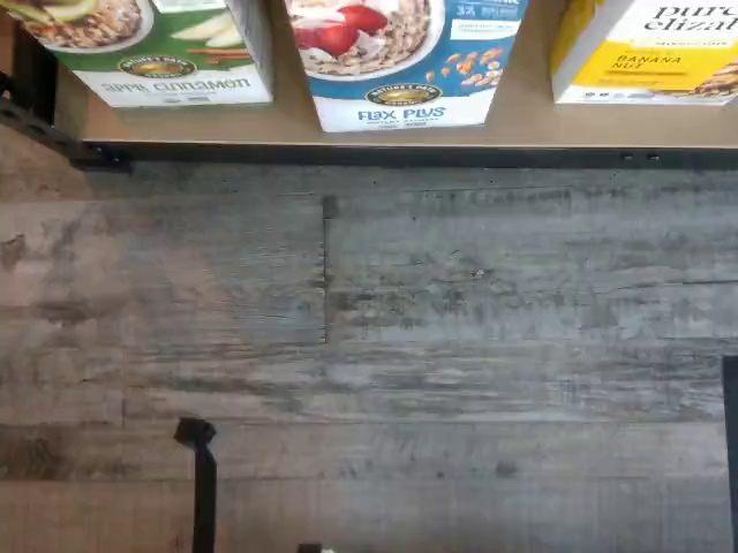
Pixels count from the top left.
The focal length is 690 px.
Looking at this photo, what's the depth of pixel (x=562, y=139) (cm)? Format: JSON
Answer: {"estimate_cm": 53.9}
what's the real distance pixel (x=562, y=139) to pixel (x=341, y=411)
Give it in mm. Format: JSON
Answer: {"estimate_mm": 290}
